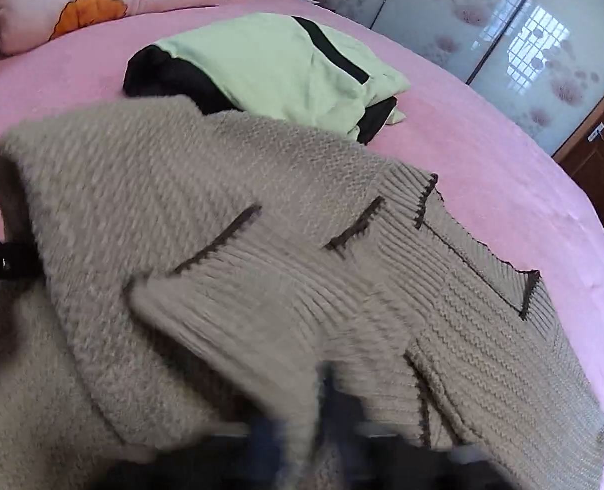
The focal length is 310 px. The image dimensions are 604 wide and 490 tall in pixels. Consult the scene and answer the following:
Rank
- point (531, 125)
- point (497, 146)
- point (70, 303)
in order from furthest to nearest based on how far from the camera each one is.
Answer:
point (531, 125) → point (497, 146) → point (70, 303)

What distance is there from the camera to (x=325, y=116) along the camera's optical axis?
26.6 centimetres

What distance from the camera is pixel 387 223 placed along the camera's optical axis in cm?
21.8

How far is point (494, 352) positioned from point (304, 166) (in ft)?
0.653

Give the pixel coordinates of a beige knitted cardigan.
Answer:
(208, 226)

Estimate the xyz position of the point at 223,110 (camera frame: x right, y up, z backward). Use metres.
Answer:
(-0.069, 0.122, -0.249)

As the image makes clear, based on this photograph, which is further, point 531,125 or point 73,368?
point 531,125

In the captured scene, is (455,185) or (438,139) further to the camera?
(438,139)

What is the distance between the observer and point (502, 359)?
0.184m

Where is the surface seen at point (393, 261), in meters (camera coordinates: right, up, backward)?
(0.062, -0.010, -0.200)

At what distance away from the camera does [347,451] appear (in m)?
0.067

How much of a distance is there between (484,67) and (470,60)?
90mm

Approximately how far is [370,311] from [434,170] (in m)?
0.247

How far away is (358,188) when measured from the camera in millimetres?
228

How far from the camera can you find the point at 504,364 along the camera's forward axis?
181mm

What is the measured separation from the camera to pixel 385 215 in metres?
0.222

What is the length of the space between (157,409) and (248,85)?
275 mm

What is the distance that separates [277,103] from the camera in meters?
0.269
